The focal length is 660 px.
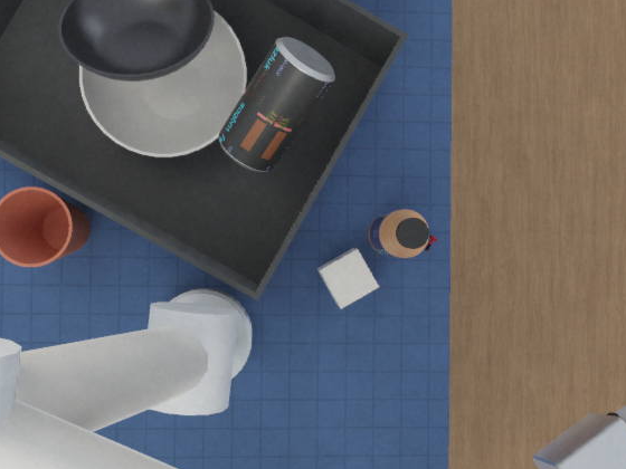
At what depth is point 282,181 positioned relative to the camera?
76.1 centimetres

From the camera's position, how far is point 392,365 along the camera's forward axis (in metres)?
0.769

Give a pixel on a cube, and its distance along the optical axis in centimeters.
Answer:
[348,277], 71.9 centimeters

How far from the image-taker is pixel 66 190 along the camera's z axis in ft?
2.076

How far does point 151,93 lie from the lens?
0.750 m

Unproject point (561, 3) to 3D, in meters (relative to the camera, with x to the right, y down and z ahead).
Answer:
(0.583, -0.541, 1.546)

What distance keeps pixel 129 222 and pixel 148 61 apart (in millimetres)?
159

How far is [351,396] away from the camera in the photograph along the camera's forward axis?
30.15 inches

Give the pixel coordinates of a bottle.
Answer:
(399, 233)

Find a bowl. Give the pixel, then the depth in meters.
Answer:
[136,25], 0.675 meters

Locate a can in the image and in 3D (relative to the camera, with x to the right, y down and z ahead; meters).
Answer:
(275,104), at (-0.035, -0.122, 0.619)

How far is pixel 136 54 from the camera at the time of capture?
0.654 meters

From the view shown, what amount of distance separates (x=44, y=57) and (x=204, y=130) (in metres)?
0.200

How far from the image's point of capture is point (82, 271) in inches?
29.56

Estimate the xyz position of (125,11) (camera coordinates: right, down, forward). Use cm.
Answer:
(-19.2, -22.9, 68.0)

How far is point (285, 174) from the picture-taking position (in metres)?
0.761

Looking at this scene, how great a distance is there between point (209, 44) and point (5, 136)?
252 mm
